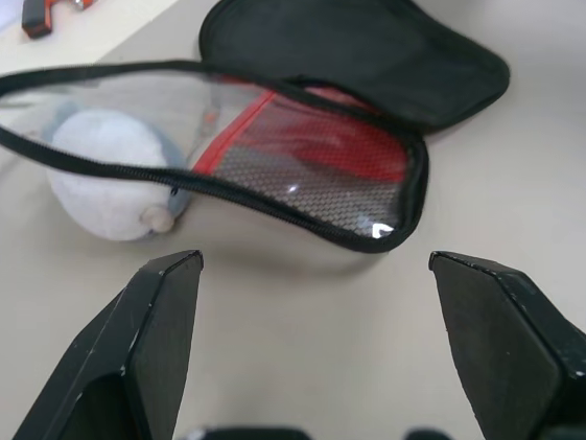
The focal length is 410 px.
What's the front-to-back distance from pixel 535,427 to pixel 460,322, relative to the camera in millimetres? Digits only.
26

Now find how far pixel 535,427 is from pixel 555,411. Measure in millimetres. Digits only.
5

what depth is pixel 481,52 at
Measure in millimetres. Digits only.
308

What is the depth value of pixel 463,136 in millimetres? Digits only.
271

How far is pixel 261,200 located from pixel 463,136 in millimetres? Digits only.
155

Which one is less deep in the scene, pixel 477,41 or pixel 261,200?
pixel 261,200

